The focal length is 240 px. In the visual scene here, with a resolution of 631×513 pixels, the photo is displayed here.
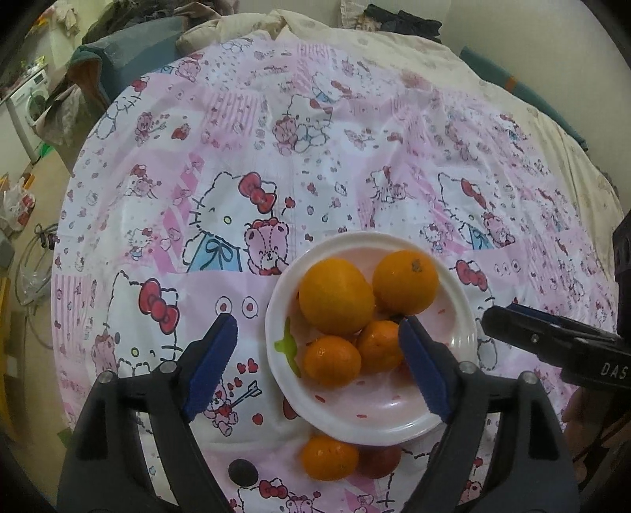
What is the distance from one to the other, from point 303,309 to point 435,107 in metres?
0.47

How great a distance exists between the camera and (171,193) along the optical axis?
230 millimetres

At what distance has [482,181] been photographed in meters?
0.34

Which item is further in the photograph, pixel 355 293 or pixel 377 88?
pixel 377 88

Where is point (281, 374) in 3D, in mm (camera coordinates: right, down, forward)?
(-26, 89, 161)

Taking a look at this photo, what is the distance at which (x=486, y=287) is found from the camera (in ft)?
0.76

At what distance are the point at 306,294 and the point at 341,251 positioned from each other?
0.220 feet

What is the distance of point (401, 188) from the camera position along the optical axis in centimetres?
30.2

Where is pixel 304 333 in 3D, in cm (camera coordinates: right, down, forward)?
(-1.1, 6.8, 19.8)

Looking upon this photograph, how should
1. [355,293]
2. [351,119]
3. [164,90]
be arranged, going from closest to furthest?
[355,293]
[164,90]
[351,119]

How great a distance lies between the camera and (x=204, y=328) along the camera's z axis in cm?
17.4

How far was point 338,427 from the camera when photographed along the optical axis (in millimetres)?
144

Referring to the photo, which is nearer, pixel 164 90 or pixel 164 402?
pixel 164 402

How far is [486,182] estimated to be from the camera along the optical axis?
1.103 feet

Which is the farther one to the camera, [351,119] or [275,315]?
[351,119]

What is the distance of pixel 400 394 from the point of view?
18.1 cm

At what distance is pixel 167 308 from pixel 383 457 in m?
0.21

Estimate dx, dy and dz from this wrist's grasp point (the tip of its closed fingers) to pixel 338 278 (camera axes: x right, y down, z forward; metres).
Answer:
(0.016, -0.016, 0.049)

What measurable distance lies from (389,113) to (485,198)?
0.22m

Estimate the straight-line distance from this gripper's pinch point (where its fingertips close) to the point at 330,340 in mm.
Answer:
49

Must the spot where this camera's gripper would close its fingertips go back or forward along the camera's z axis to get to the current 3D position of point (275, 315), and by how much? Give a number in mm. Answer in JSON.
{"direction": "forward", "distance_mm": 56}

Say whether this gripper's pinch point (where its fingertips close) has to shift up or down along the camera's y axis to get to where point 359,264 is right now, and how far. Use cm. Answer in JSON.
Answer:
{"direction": "up", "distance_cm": 2.4}

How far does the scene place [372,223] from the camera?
10.38 inches

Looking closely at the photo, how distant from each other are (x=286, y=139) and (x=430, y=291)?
0.28 metres

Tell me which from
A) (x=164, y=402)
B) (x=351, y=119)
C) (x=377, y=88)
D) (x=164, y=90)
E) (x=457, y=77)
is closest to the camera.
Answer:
(x=164, y=402)

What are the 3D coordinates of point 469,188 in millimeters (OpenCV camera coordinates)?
(240, -102, 321)

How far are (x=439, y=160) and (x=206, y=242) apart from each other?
0.37 meters
